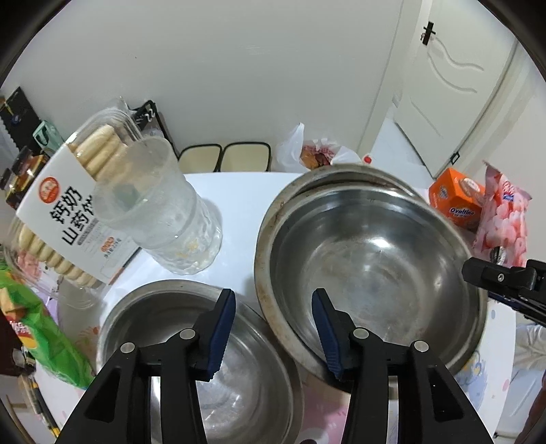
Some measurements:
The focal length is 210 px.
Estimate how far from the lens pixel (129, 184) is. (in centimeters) 13.7
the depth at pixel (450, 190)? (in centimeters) 18.3
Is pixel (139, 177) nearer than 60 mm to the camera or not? No.
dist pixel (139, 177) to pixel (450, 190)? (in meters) 0.326
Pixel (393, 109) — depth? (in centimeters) 144.5
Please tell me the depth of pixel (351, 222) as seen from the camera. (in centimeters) 18.5
